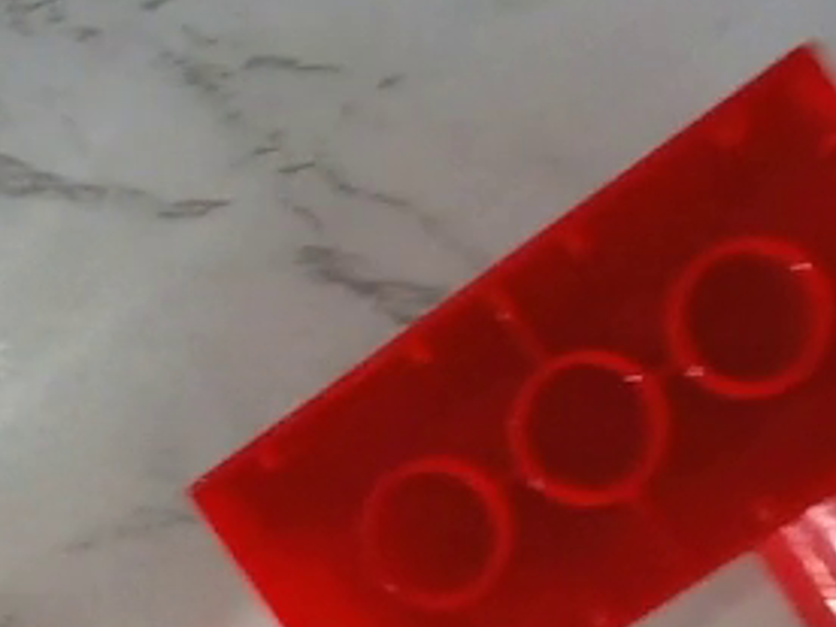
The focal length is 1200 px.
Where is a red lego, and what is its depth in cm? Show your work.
Pixel: (655, 383)
Edges: (497, 266), (711, 567)
Span in the image = sqrt((711 - 497)**2 + (567 - 266)**2) = 369 px
True span ~ 3.1 cm
Depth = focal length * true span / span in the image = 1200 * 3.1 / 369 = 10.1 cm
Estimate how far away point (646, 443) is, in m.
0.100
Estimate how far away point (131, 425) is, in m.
0.129
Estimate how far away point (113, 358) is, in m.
0.129
